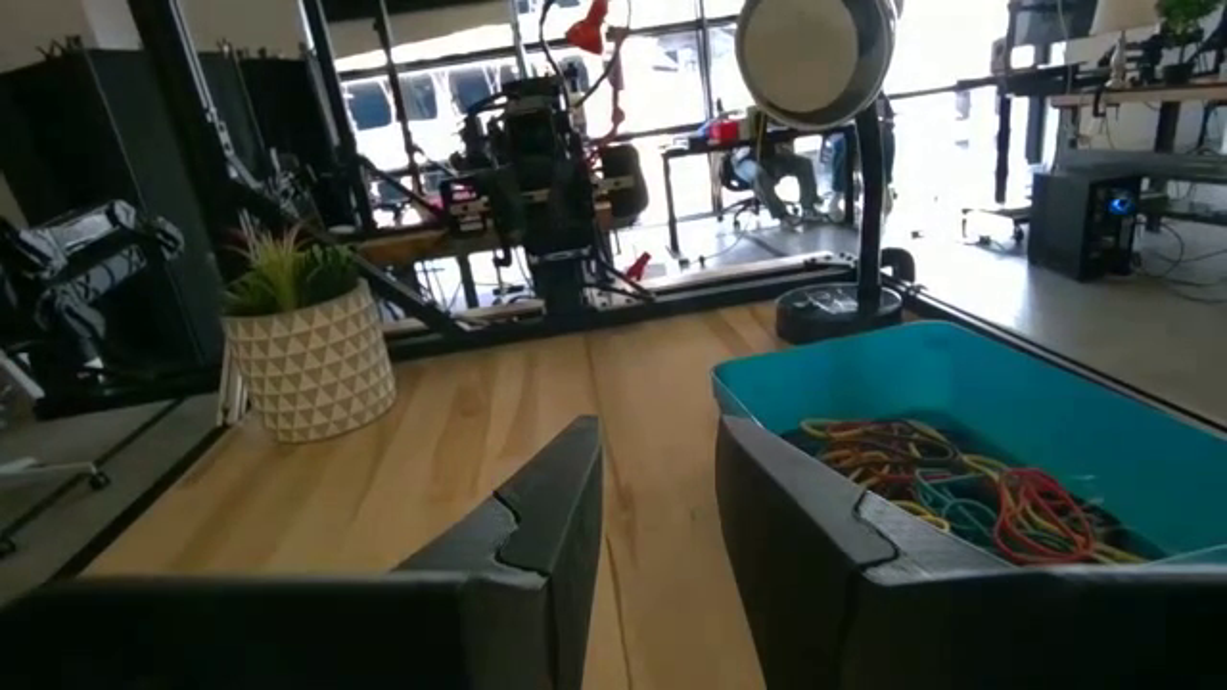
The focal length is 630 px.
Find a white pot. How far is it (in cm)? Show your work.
Location: (309, 353)
Opposite edges: (298, 311), (331, 435)
Span in the image = √((331 - 298)² + (435 - 311)²) = 128 px
True span ≈ 11.8 cm
Distance = focal length × true span / span in the image = 630 × 11.8 / 128 = 58.1 cm
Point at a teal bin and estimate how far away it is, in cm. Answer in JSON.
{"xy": [926, 372], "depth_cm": 46.6}
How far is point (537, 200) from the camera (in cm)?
57.2
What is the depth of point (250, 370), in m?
0.554
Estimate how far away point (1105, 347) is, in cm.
246.9
